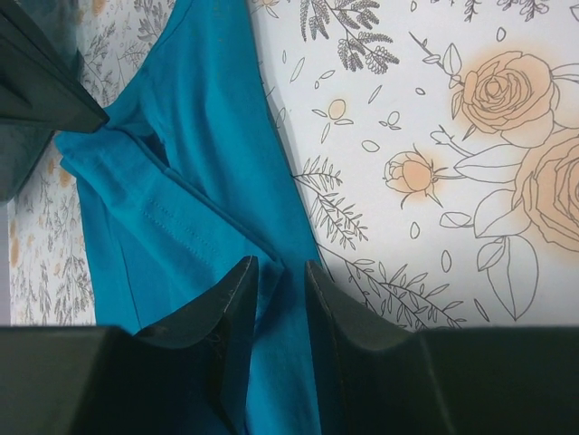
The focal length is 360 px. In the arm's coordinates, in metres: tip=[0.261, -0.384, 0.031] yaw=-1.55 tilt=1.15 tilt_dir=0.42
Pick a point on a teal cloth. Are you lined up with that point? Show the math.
Teal cloth: at (185, 185)
Spot straight below the gripper: (286, 263)
Gap right in the image: about -0.056 m
Gap up in the image: about 0.039 m
Image right, in the arm's axes = (cos(yaw), sin(yaw)) = (cos(-1.55), sin(-1.55)) = (0.021, -1.000)
Image up, in the arm's axes = (-sin(yaw), cos(yaw)) = (1.000, 0.021)
Move = gap right * image right + gap up * image up = -0.056 * (0.021, -1.000) + 0.039 * (1.000, 0.021) = (0.038, 0.057) m
Target = tip + move = (0.261, -0.384) + (0.038, 0.057) = (0.299, -0.327) m
Distance to move = sqrt(0.038^2 + 0.057^2) = 0.069 m
Lined up (within 0.02 m)? 0.069 >= 0.02, so no
